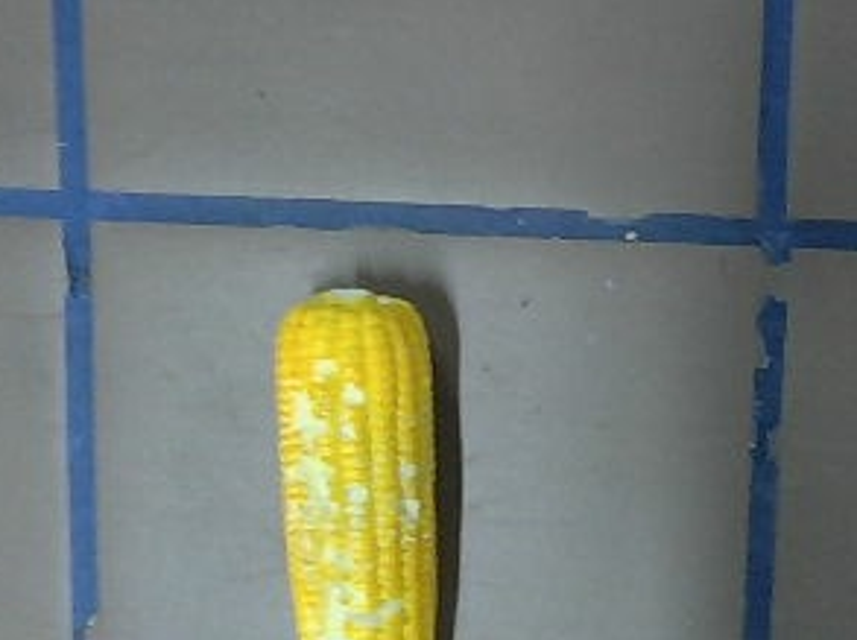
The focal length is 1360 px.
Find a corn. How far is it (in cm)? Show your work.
Pixel: (349, 349)
Edge pixels: (288, 559), (435, 556)
Span in the image = sqrt((435 - 288)^2 + (559 - 556)^2) = 147 px
Actual span ≈ 4.9 cm
Depth = focal length * actual span / span in the image = 1360 * 4.9 / 147 = 45.3 cm
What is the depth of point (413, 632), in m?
0.460
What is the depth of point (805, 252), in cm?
46.2
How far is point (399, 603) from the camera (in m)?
0.456
